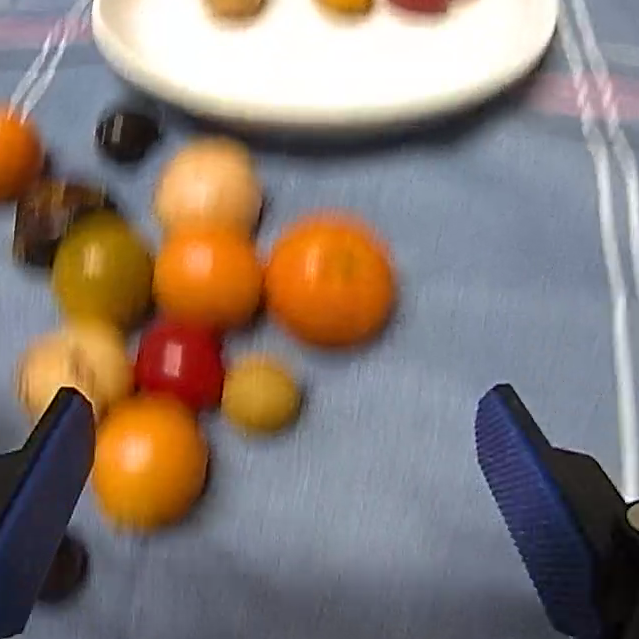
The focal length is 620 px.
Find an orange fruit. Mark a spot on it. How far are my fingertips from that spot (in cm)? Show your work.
Where the fingertips would meet: pixel (294, 405), depth ≈ 12.9 cm
Orange fruit: pixel (327, 279), depth ≈ 19.9 cm
Forward = object depth - fingertip depth = 19.9 - 12.9 = 7.0 cm
Right of the fingertips ≈ 1.1 cm
Down from the fingertips ≈ -2.2 cm
Distance = √(forward² + right² + down²) = √(7.0² + 1.1² + (-2.2)²) = 7.4 cm
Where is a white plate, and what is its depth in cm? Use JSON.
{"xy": [299, 67], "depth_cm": 31.2}
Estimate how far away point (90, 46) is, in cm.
34.5
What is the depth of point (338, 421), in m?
0.20
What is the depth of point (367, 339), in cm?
21.7
